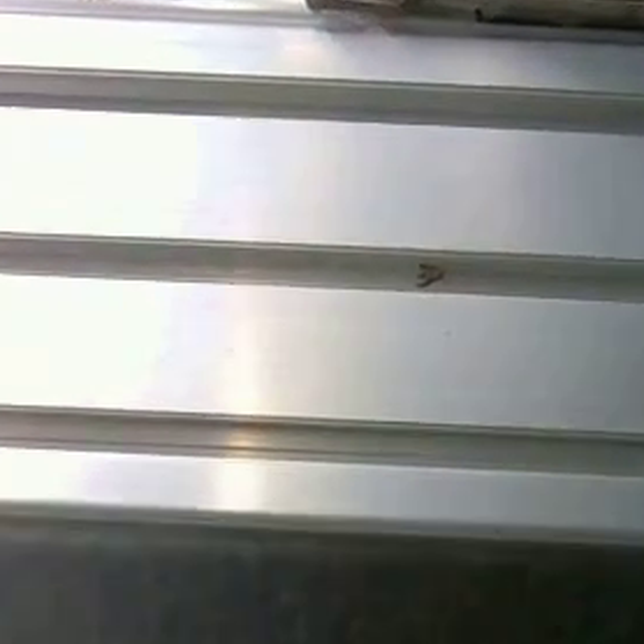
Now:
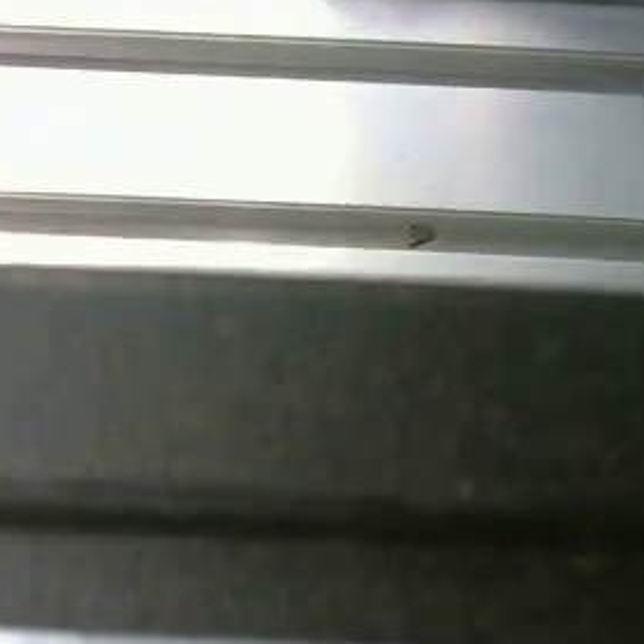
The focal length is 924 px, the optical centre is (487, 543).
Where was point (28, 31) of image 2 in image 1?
[43, 72]
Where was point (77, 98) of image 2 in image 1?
[90, 138]
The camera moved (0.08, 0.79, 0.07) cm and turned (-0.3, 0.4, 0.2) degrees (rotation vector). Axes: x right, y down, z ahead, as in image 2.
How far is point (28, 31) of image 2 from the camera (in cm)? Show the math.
Match in image 1: (43, 72)
Lens distortion: too large to triangulate
Depth by eye: about 21.1 cm
